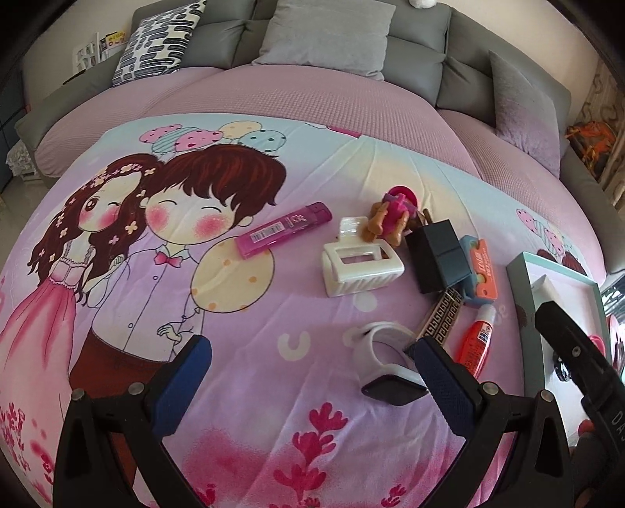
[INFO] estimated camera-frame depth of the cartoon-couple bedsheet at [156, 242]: 7in
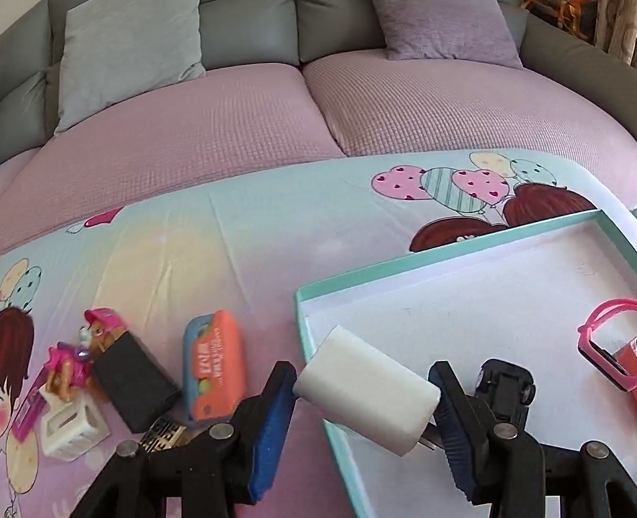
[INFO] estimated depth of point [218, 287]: 9in
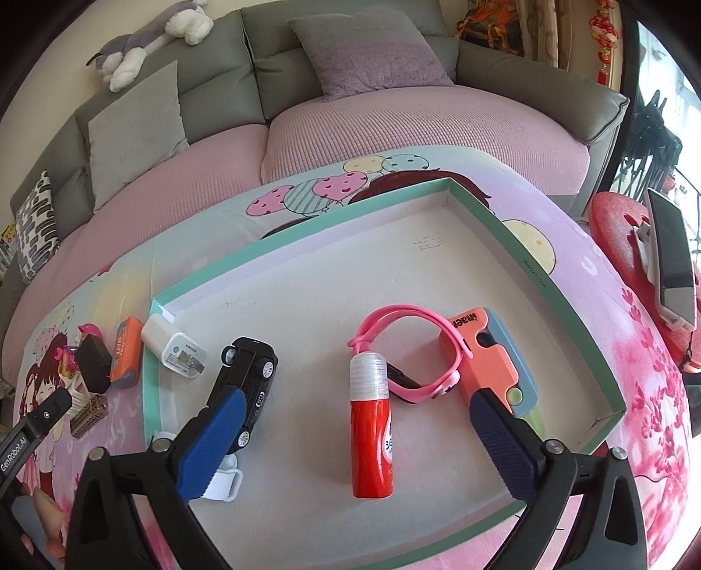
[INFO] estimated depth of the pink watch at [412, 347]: 7in
